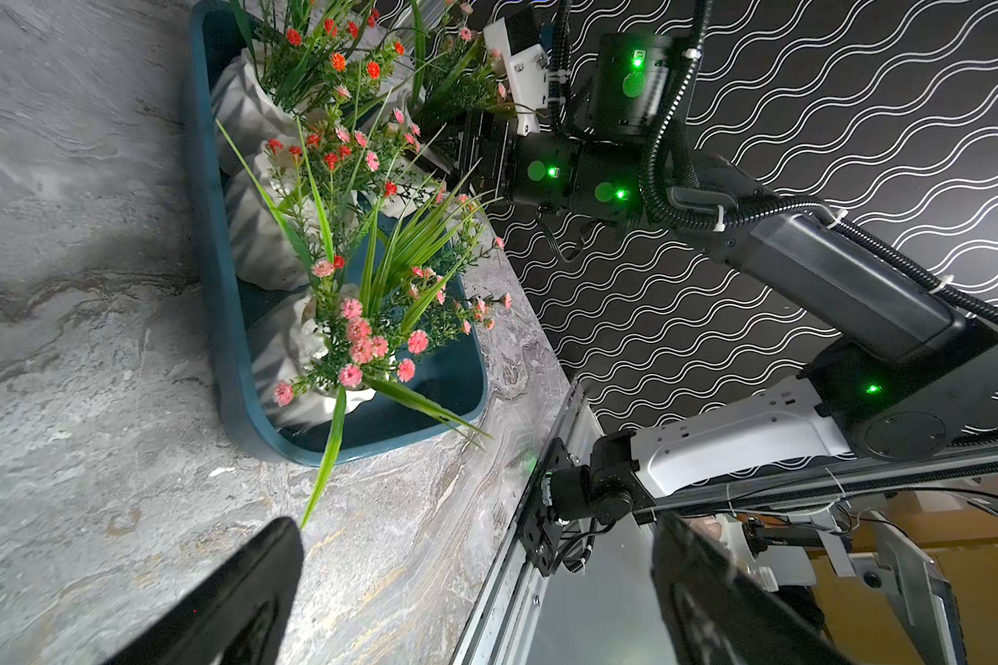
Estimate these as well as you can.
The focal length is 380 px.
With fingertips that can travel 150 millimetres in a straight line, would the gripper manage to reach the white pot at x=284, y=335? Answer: no
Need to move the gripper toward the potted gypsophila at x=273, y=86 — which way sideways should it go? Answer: left
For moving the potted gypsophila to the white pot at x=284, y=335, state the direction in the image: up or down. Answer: down
